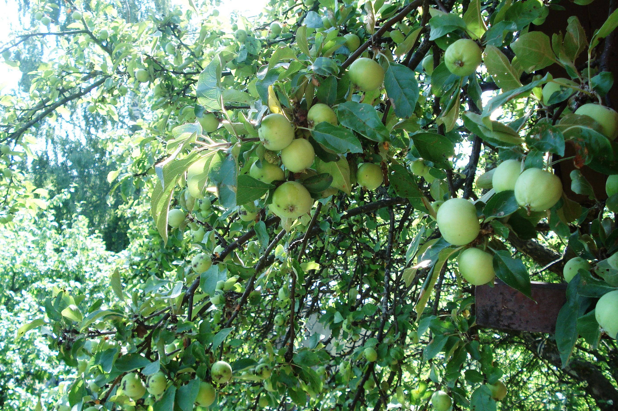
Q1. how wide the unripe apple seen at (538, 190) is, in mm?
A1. That'd be about 43 millimetres.

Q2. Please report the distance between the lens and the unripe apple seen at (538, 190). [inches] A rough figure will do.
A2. The camera is 16 inches from the unripe apple seen at (538, 190).

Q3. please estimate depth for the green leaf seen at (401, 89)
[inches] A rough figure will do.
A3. Depth: 22 inches.

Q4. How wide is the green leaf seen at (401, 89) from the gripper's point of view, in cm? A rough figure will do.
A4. roughly 4 centimetres

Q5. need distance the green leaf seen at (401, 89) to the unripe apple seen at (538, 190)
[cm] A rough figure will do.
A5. Straight line: 21 centimetres.

